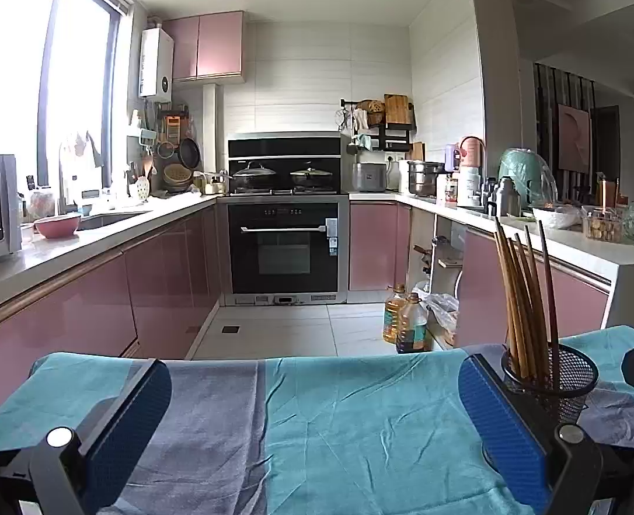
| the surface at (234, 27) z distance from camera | 2235 mm |
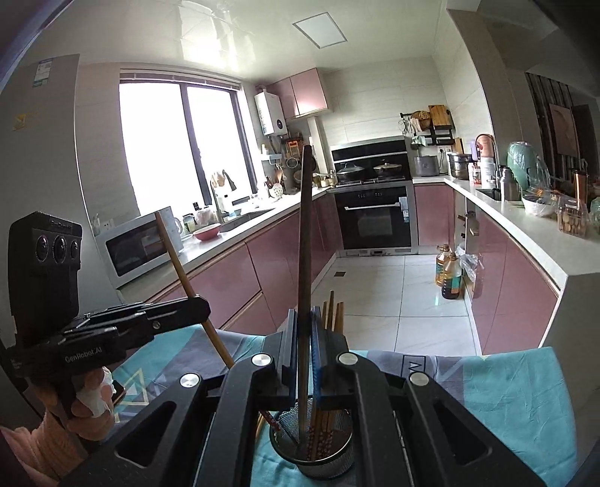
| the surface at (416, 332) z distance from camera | 1249 mm |
